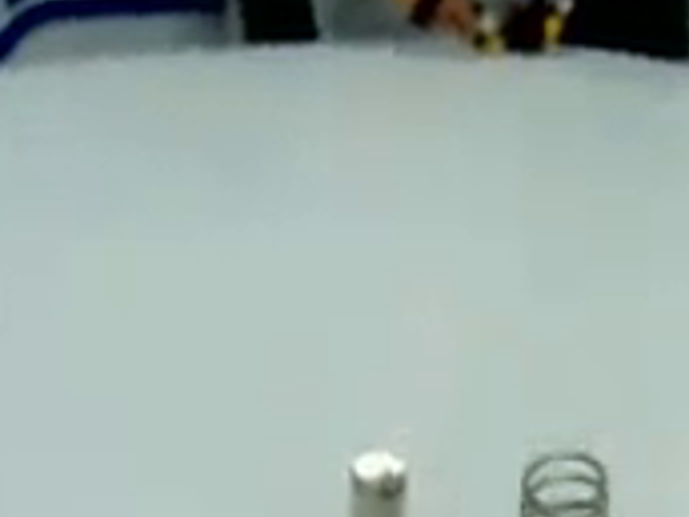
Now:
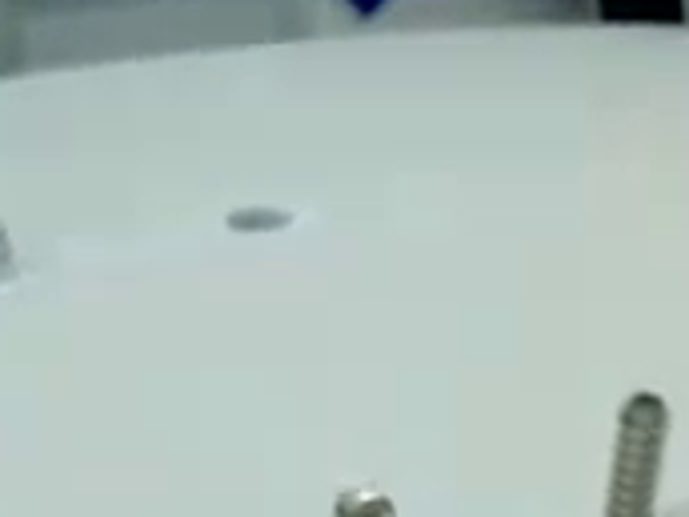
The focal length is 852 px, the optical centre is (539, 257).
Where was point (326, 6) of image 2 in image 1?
out of view
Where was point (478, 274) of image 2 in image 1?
out of view
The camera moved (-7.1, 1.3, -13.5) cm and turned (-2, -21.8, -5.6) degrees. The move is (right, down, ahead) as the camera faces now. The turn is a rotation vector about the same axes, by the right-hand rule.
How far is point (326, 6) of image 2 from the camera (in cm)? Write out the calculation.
Same point in image 1: out of view, so can't triangulate
Depth ~ 226.2 cm
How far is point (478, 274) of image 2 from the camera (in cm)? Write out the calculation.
Same point in image 1: out of view, so can't triangulate
Depth ~ 46.4 cm
